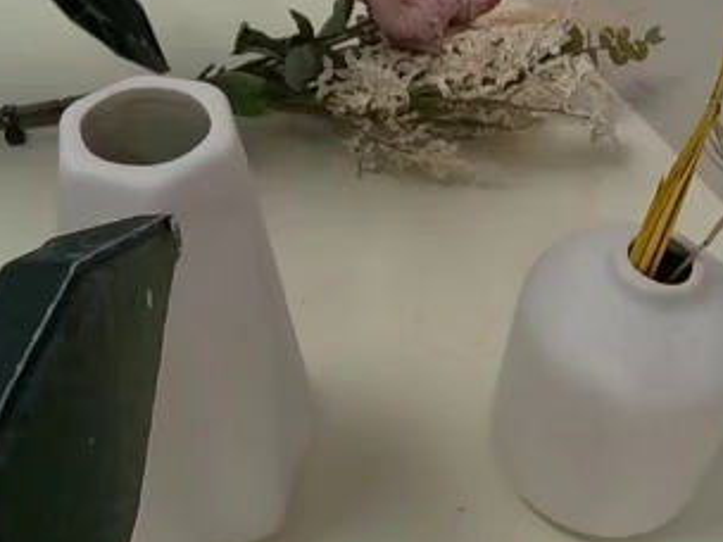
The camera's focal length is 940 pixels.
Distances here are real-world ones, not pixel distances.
distance from pixel (448, 74) to pixel (136, 32) is roughly 131 mm
Comparing pixel (645, 150) with the short round white ceramic vase seen at (629, 379), the object at greater depth is pixel (645, 150).
The camera is separated from pixel (136, 32) by 374 mm.
Given pixel (514, 512) and pixel (350, 74), the farther one from the lens is pixel (350, 74).
The direct distance between pixel (431, 424) and the short round white ceramic vase seen at (629, 379) works out to 98 mm.
In this image, the depth of pixel (24, 112) is roughly 427 mm.
Looking through the camera, pixel (431, 424) is about 342 mm away.
